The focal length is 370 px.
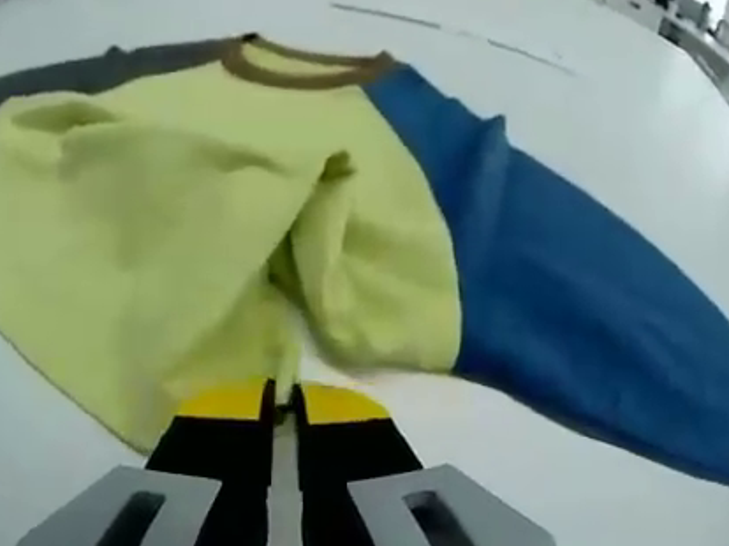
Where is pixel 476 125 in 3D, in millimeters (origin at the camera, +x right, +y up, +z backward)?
(73, 88, -214)

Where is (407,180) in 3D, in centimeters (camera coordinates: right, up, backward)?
(2.2, 4.5, -18.1)

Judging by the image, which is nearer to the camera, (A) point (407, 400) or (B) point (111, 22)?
(A) point (407, 400)

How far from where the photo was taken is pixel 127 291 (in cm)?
13.1

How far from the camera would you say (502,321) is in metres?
0.143

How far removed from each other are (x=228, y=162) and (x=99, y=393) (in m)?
0.108

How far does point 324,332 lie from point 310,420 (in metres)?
0.043

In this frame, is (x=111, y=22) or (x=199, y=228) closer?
(x=199, y=228)

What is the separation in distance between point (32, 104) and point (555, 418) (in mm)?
367

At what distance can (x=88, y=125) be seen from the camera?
15.8 cm

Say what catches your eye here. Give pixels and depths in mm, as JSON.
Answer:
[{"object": "blue sleeve", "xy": [592, 270], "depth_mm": 163}]

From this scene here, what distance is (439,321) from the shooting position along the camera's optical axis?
139mm

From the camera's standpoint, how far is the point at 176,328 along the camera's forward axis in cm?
11.7

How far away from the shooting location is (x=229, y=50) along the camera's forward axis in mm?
250

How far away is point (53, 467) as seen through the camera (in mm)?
89

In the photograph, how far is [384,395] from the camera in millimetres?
127

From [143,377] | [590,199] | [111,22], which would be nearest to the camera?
[143,377]
